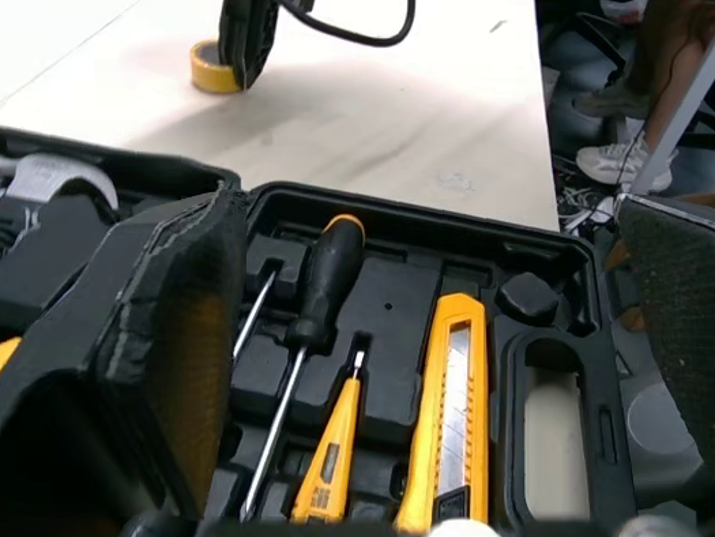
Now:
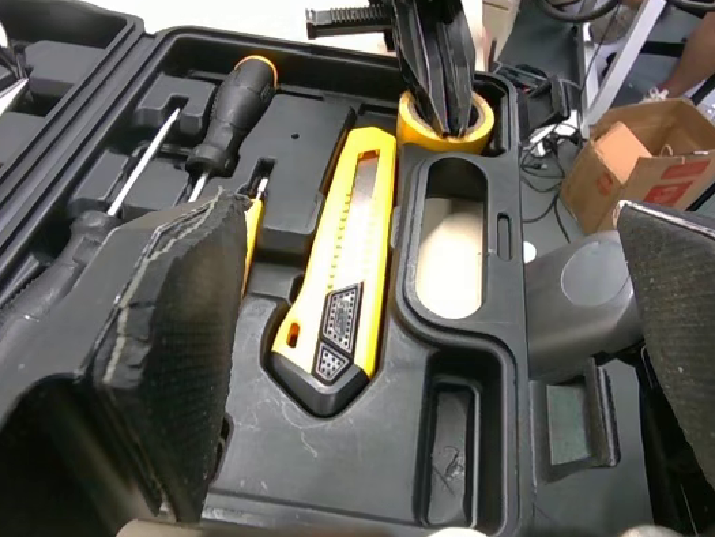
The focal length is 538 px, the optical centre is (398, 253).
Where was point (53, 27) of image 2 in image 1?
[155, 181]
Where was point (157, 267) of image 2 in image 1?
on the gripper
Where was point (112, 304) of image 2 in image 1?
on the gripper
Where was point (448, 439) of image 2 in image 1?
out of view
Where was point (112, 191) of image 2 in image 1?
hidden
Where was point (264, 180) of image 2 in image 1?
[360, 354]
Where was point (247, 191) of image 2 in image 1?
[345, 368]
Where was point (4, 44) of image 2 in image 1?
[115, 205]
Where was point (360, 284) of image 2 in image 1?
[466, 487]
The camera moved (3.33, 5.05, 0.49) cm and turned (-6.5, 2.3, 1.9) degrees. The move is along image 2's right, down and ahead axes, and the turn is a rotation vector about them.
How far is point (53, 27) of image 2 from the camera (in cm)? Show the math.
Same point in image 1: (155, 181)
Lens distortion: small
Corrected for the turn = (155, 181) rotated by (6.5, -2.3, -1.9) degrees = (120, 124)
Shift in y = 124 - 27 = 97 px
Pixels from centre = 124 - 253 = -129 px
Depth = (focal length * move down - pixels from centre * move ahead) / shift = (538 * 5.05 - (-129) * 0.49) / 97 = (2716.9 - (-63.21)) / 97 = 2780.11 / 97 = 28.7 cm
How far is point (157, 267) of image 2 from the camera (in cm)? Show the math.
Same point in image 1: it moves with the camera, so can't triangulate
Depth by eye ≈ 6.4 cm
